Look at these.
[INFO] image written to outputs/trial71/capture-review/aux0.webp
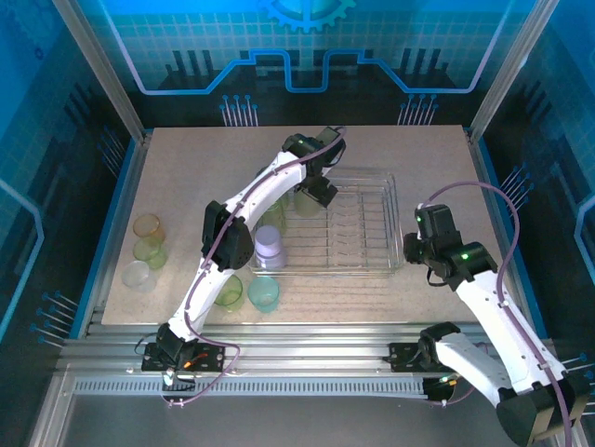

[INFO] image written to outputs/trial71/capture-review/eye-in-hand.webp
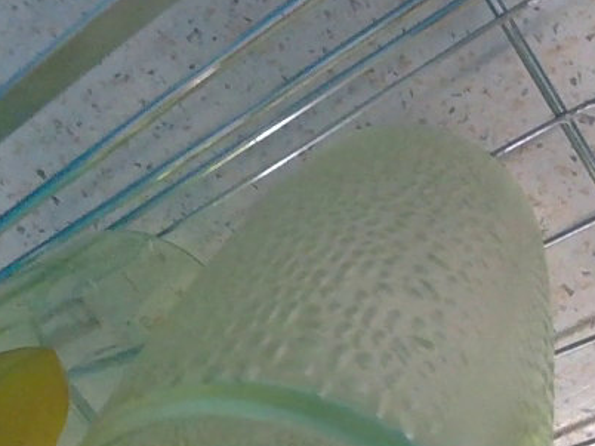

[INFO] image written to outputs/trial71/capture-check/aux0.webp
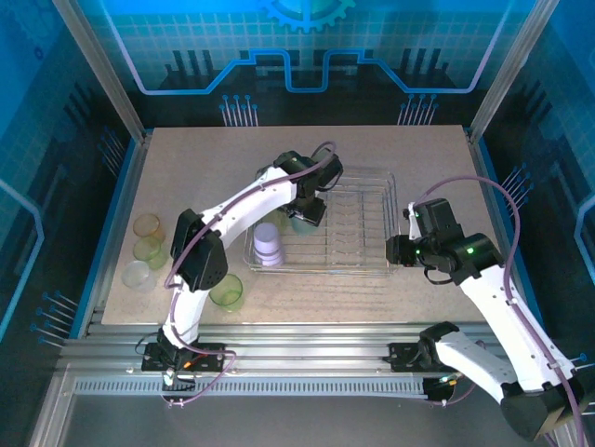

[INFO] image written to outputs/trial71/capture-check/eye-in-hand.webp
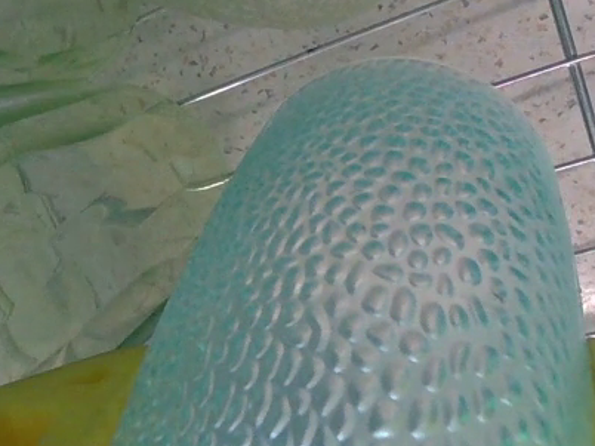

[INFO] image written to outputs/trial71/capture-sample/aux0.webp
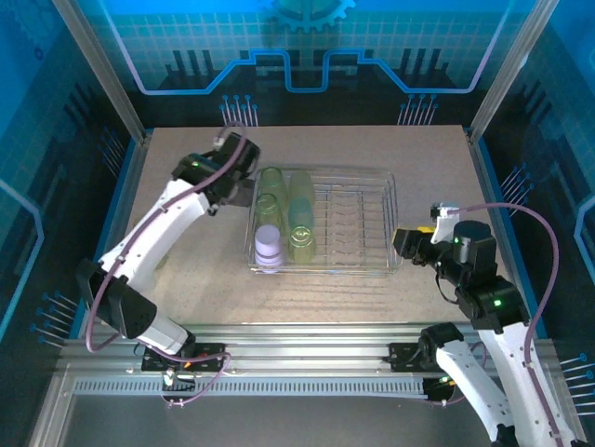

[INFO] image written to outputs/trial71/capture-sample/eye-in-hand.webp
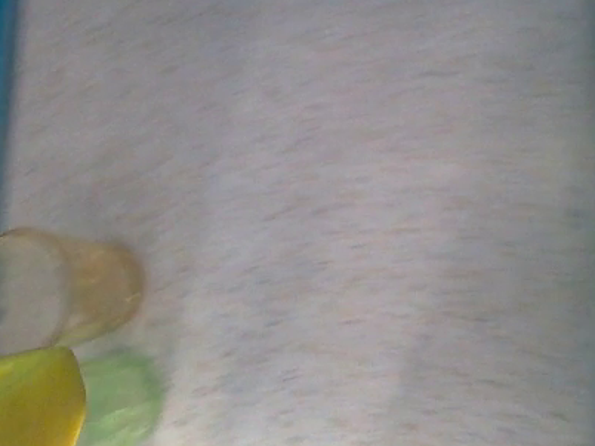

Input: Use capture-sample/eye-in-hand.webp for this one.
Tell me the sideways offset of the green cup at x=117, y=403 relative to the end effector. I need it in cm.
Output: Relative to the jaws, the side-to-side position of the green cup at x=117, y=403 is 13.9 cm left.
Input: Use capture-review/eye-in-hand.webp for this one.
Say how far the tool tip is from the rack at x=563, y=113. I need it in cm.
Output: The distance from the fingertips to the rack at x=563, y=113 is 12.3 cm.
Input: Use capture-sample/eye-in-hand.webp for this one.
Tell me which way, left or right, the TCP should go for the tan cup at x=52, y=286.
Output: To center on the tan cup at x=52, y=286, the arm must translate left.
